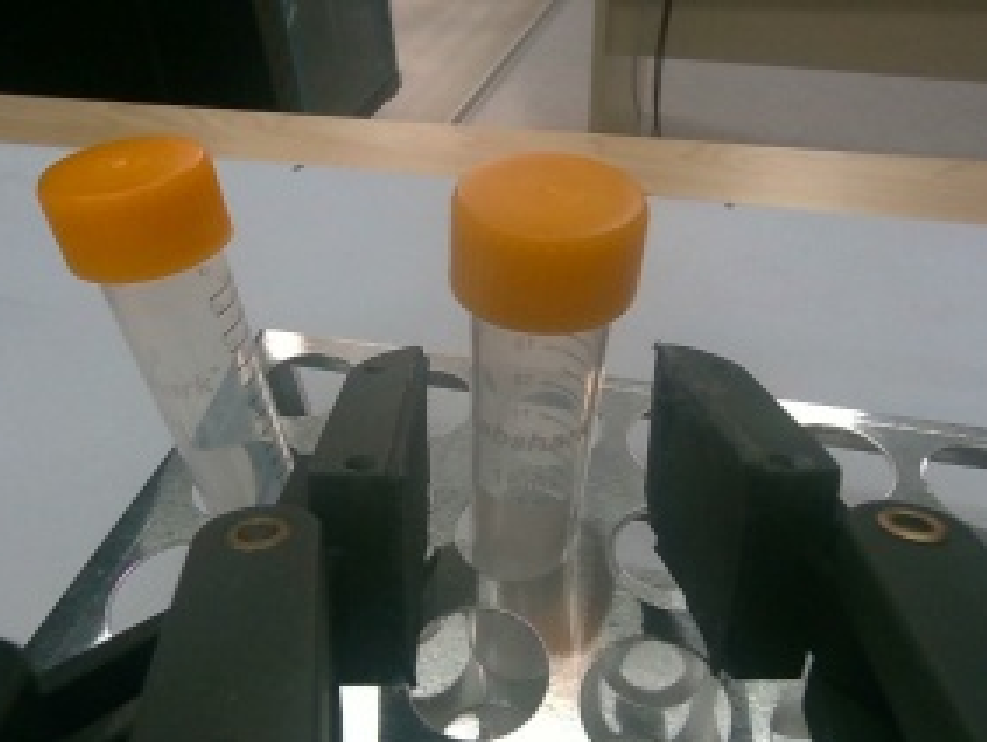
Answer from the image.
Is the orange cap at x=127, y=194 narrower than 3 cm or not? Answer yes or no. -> Yes
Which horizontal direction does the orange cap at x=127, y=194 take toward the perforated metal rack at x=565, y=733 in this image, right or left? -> Right
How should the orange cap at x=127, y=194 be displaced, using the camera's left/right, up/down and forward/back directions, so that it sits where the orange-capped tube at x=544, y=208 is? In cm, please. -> Right: 4.8 cm; down: 0.4 cm; back: 1.0 cm
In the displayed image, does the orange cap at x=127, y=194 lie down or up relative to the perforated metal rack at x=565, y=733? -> Up
